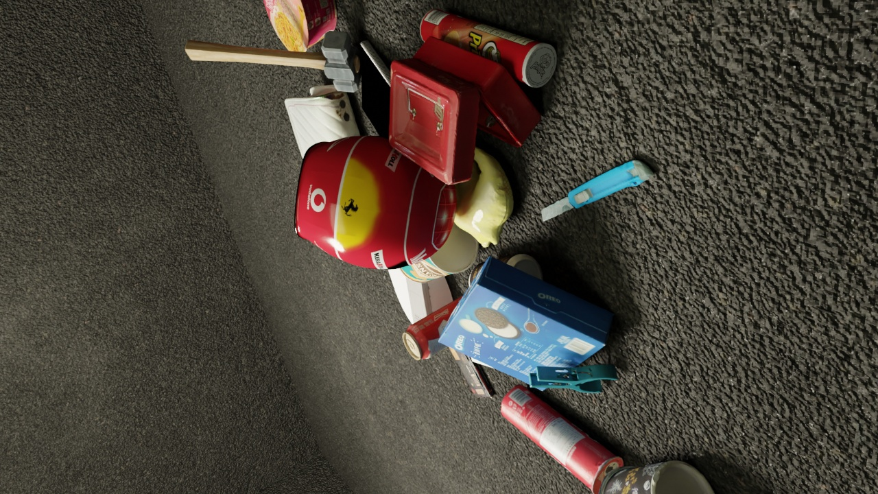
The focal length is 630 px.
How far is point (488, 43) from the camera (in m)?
0.788
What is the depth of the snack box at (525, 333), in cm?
95.8
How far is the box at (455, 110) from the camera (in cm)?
81.9
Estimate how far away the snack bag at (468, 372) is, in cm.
133.5
